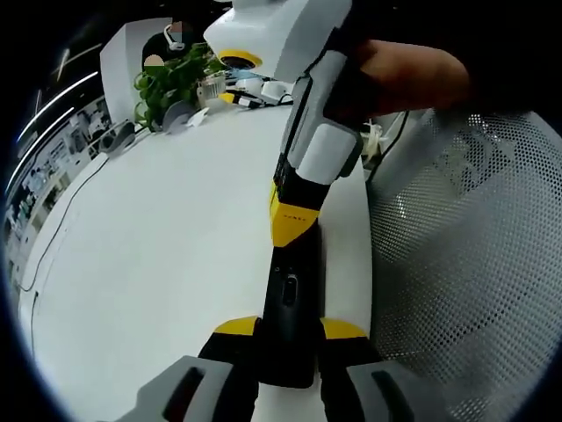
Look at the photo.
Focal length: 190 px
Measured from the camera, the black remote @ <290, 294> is 0.115 metres away.
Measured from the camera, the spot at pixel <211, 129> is 0.372 metres away.
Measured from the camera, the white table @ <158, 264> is 0.147 metres away.
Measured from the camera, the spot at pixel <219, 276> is 0.142 metres away.
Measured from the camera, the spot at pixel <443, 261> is 0.089 metres away.
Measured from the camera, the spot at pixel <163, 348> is 0.097 metres away.
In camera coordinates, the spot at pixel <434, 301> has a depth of 0.085 metres.
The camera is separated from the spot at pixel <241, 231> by 0.173 metres.
